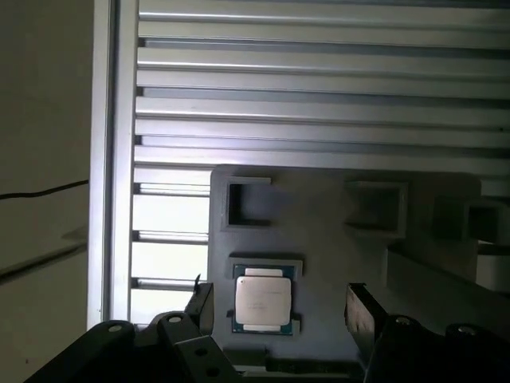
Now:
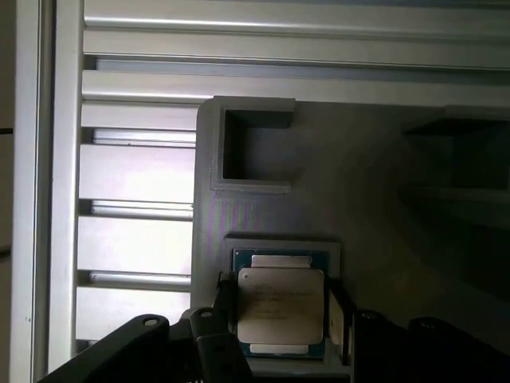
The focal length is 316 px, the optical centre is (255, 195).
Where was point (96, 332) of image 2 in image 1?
[143, 318]
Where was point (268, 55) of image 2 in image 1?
[257, 135]
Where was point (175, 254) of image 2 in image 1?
[195, 266]
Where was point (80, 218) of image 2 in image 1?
[133, 243]
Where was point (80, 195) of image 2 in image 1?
[133, 228]
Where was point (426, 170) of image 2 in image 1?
[361, 212]
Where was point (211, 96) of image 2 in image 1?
[220, 163]
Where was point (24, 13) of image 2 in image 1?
[96, 109]
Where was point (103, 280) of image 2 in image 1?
[147, 284]
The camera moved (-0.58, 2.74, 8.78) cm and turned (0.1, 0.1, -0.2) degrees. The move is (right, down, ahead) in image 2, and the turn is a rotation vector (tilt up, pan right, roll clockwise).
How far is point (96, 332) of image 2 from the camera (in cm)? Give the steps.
Same point in image 1: (143, 318)
Lens distortion: small
Without the rotation = (143, 318) rotated by (-0.1, -0.1, 0.2) degrees = (142, 318)
Parallax in x = 142 - 96 = 46 px
Pixels from centre = 142 - 255 = -113 px
Depth = (focal length · move right - pixels from centre · move ahead) / parallax = (316 · (-0.58) - (-113) · 8.78) / 46 = (-183.28 - (-992.14)) / 46 = 808.86 / 46 = 17.6 cm
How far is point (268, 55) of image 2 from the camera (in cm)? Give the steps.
Same point in image 1: (257, 135)
Lens distortion: small
Without the rotation = (257, 135) rotated by (-0.1, -0.1, 0.2) degrees = (257, 136)
Parallax in y = 136 - 55 = 81 px
Pixels from centre = 136 - 195 = -59 px
Depth = (focal length · move down - pixels from centre · move ahead) / parallax = (316 · 2.74 - (-59) · 8.78) / 81 = (865.84 - (-518.02)) / 81 = 1383.86 / 81 = 17.1 cm
